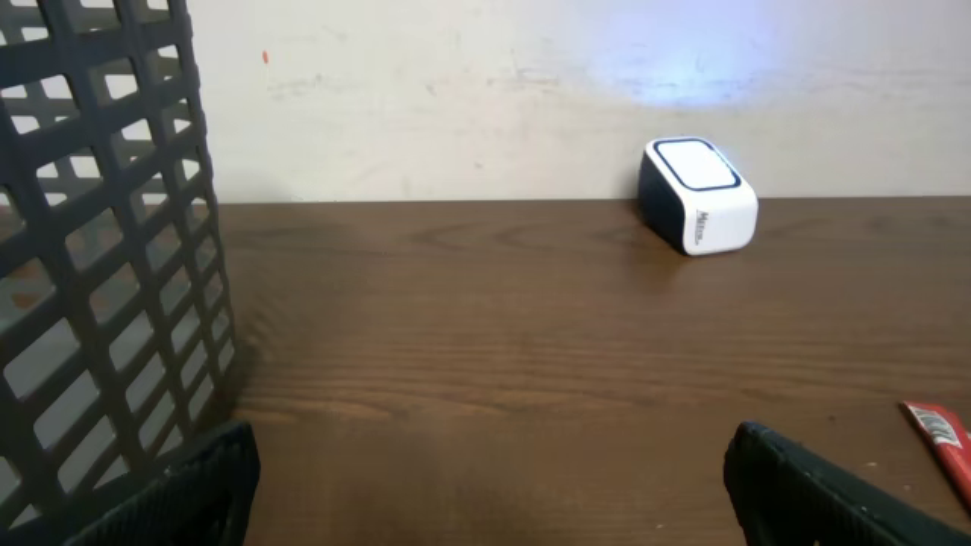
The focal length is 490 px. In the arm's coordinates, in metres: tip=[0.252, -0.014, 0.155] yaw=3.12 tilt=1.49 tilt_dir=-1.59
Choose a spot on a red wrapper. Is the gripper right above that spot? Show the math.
Red wrapper: at (938, 425)
Going straight down, the gripper lands: below the picture
Offset right in the picture: about 0.294 m
Offset up in the picture: about 0.158 m
Picture right, in the arm's axes = (cos(yaw), sin(yaw)) = (cos(3.12), sin(3.12)) = (-1.000, 0.022)
Picture up, in the arm's axes = (-sin(yaw), cos(yaw)) = (-0.022, -1.000)
Move = offset right * picture right + offset up * picture up = 0.294 * (-1.000, 0.022) + 0.158 * (-0.022, -1.000) = (-0.297, -0.152) m
New position = tip + move = (0.252, -0.014) + (-0.297, -0.152) = (-0.045, -0.166) m
Distance to move = sqrt((-0.297)^2 + (-0.152)^2) = 0.334 m
Lined up (within 0.02 m)? 0.334 >= 0.02, so no
